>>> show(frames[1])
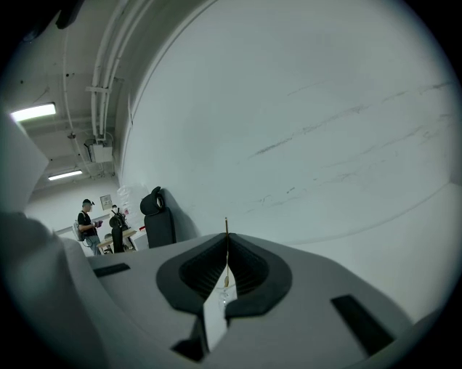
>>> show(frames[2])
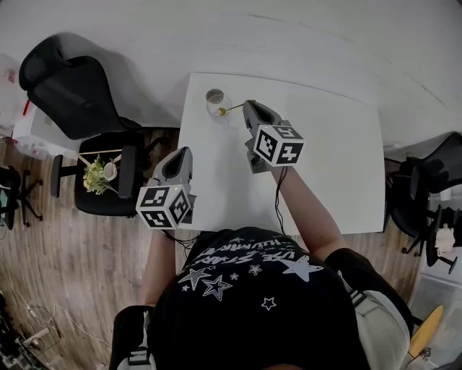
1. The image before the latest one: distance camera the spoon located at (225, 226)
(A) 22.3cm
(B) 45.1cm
(B) 45.1cm
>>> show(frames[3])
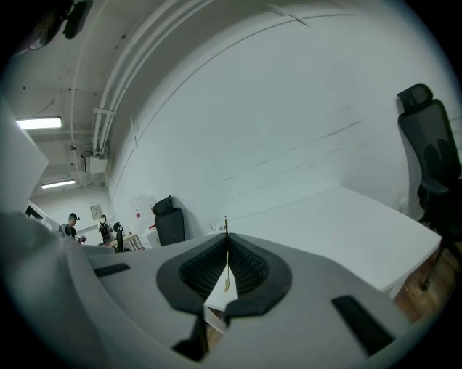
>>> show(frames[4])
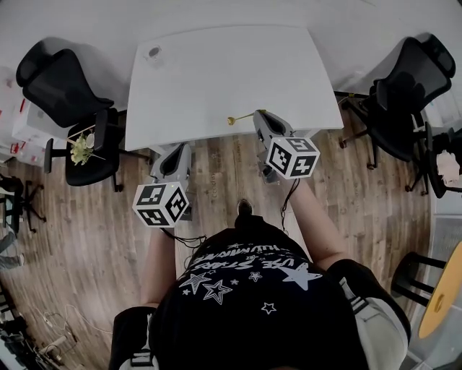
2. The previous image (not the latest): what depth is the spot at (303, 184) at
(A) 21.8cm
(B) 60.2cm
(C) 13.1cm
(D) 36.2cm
(B) 60.2cm
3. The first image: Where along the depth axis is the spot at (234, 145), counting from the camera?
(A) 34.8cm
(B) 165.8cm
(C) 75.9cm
(A) 34.8cm
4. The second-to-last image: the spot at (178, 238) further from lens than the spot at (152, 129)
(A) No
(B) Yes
(A) No
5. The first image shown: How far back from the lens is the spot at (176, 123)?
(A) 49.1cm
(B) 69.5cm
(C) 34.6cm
(A) 49.1cm
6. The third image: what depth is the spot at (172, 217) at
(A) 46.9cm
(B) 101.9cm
(B) 101.9cm
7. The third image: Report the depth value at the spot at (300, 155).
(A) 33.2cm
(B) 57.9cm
(B) 57.9cm
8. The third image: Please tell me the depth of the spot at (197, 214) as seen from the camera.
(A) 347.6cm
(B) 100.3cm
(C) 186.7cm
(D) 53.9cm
(B) 100.3cm
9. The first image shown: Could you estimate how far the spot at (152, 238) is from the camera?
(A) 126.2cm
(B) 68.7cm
(B) 68.7cm
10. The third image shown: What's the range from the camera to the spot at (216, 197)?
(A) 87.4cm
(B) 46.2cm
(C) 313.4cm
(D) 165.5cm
(A) 87.4cm
